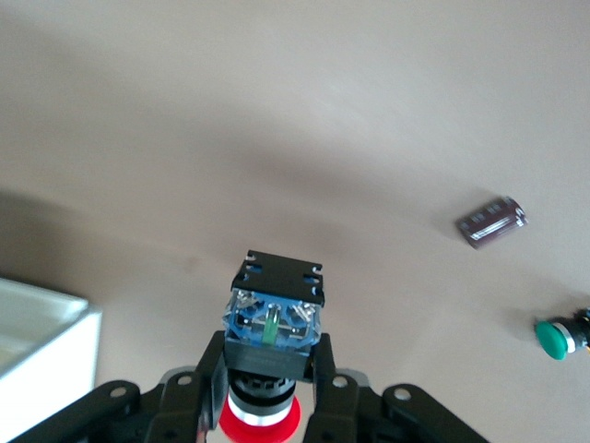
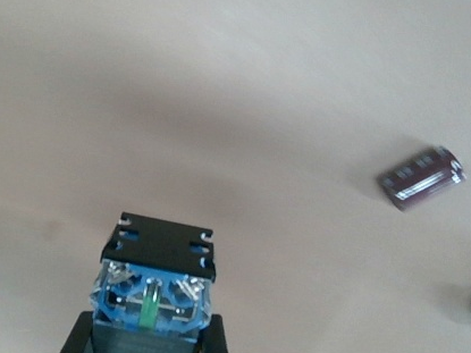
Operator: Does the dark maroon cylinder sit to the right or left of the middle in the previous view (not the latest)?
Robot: right
